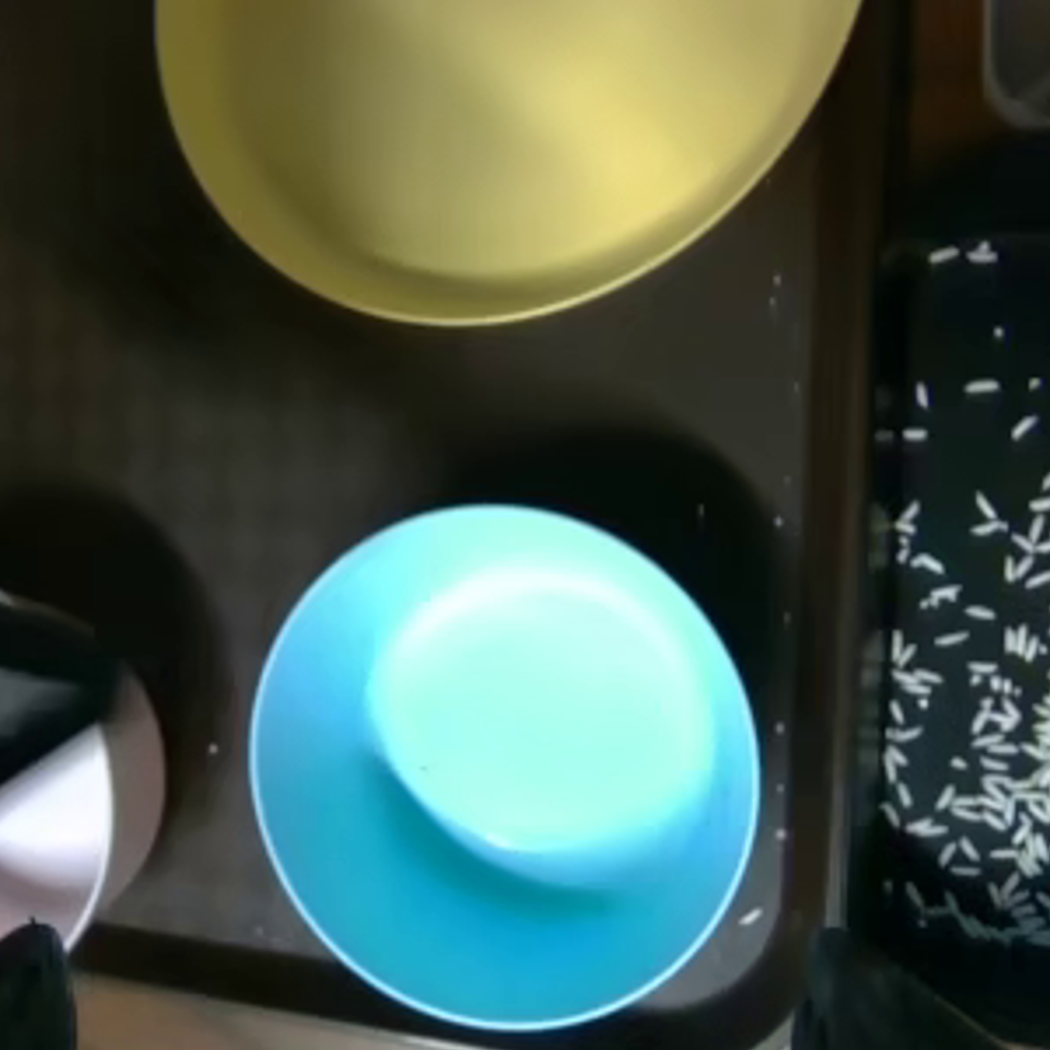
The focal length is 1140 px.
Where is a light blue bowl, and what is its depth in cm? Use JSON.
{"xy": [505, 736], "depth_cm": 30.0}
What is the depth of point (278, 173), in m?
0.316
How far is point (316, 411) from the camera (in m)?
0.321
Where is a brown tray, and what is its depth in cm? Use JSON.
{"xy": [162, 425], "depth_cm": 33.7}
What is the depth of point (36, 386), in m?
0.351
